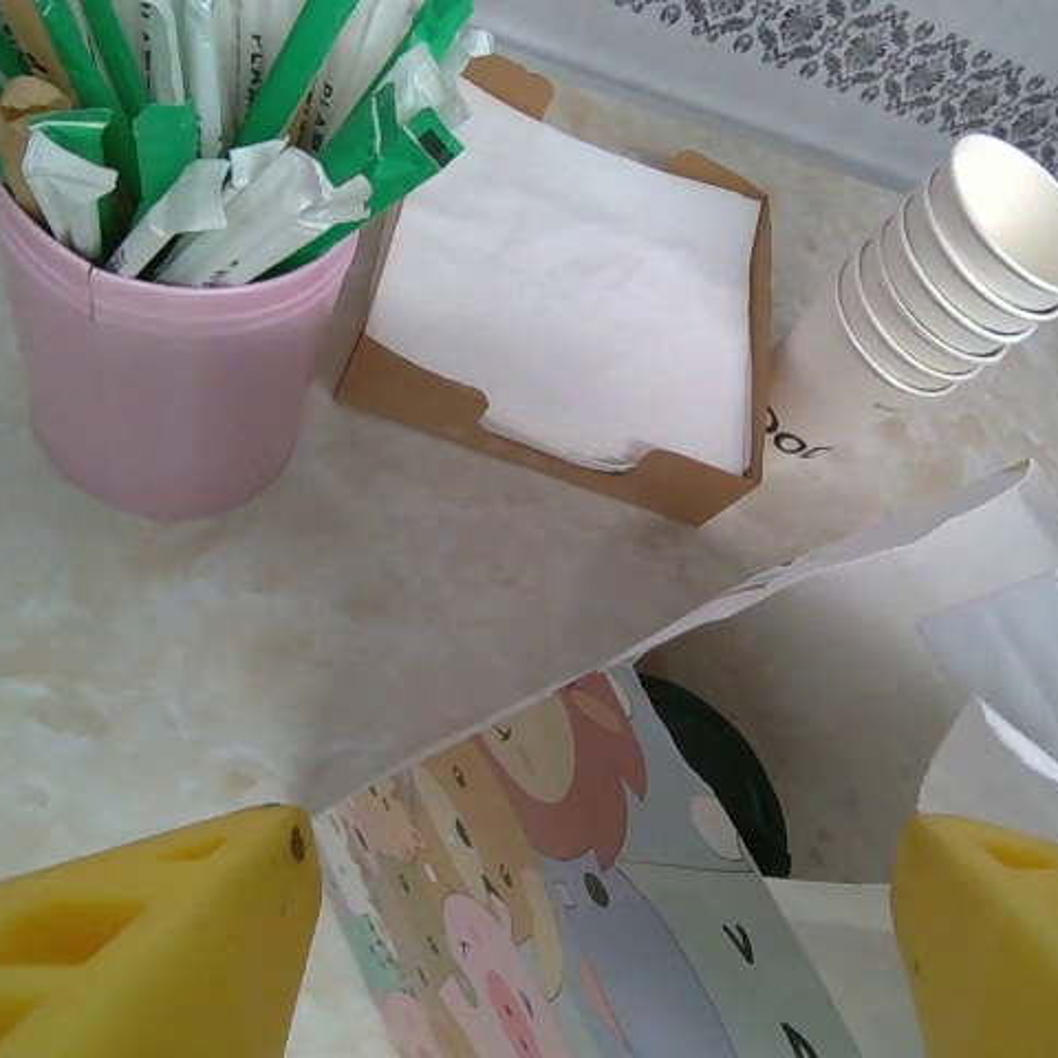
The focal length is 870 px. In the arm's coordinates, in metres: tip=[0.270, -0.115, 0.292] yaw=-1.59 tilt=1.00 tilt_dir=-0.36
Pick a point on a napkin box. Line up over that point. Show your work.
Napkin box: at (571, 309)
Going straight down, the gripper lands at: (251, 925)
Error right in the picture ≈ 0.096 m
Error up in the picture ≈ 0.284 m
Picture right, in the arm's axes = (cos(yaw), sin(yaw)) = (cos(-1.59), sin(-1.59)) = (-0.019, -1.000)
Picture up, in the arm's axes = (-sin(yaw), cos(yaw)) = (1.000, -0.019)
Move = error right * picture right + error up * picture up = 0.096 * (-0.019, -1.000) + 0.284 * (1.000, -0.019) = (0.282, -0.101) m
Goal = tip + move = (0.270, -0.115) + (0.282, -0.101) = (0.552, -0.216) m
Length of the move = sqrt(0.282^2 + (-0.101)^2) = 0.300 m
Lined up before the move (within 0.02 m)? 0.300 >= 0.02, so no
